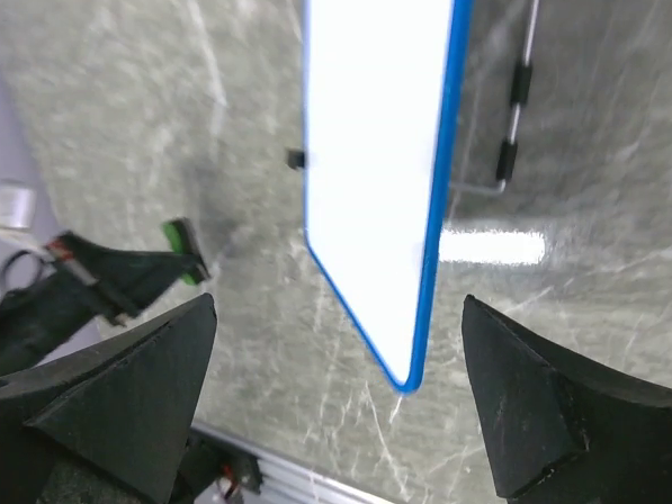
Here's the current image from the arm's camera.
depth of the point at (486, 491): 40.0 cm
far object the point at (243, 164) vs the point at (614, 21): the point at (243, 164)
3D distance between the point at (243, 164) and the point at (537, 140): 27.5 cm
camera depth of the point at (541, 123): 27.3 cm
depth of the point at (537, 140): 27.8 cm
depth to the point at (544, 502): 8.3 cm
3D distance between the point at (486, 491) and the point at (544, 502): 37.4 cm
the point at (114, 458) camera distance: 9.0 cm
